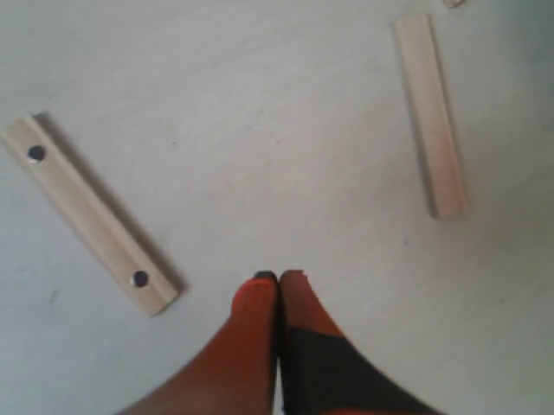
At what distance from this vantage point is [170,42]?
8.48 inches

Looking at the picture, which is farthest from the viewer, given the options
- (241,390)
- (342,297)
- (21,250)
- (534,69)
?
(534,69)

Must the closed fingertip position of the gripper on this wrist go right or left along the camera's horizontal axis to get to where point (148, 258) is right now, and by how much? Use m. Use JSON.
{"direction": "left", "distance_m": 0.063}

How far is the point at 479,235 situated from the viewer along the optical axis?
237 mm

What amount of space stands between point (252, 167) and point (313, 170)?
0.107 feet

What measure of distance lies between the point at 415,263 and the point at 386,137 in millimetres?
70

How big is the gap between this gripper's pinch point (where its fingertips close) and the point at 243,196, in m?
0.102

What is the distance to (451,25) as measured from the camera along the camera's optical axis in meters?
0.243

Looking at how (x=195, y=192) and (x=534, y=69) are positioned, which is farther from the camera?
(x=534, y=69)

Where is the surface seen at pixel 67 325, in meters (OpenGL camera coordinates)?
(-0.096, -0.063, -0.199)

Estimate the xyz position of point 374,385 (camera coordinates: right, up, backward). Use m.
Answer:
(0.015, -0.031, -0.067)

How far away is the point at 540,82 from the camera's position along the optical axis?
250mm

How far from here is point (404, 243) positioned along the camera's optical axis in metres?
0.229

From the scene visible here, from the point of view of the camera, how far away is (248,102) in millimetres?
220

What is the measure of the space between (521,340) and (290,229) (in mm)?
143

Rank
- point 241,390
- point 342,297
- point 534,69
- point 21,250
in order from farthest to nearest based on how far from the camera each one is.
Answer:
1. point 534,69
2. point 342,297
3. point 21,250
4. point 241,390

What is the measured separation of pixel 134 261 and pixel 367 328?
12.3 cm

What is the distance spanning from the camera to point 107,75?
0.686 feet

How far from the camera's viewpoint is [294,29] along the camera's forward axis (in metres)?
0.227

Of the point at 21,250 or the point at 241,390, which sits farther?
the point at 21,250

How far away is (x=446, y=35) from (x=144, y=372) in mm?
238

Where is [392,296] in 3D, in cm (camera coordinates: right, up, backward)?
(6.2, -5.7, -22.6)

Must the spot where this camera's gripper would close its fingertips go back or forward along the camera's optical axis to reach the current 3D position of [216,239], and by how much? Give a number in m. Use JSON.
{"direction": "forward", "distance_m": 0.093}

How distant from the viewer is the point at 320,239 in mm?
222

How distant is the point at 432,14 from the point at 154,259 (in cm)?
20.0

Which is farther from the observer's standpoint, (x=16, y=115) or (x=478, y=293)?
(x=478, y=293)

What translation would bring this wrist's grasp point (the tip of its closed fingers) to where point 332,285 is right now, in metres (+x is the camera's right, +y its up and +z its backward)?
(0.028, -0.019, -0.101)
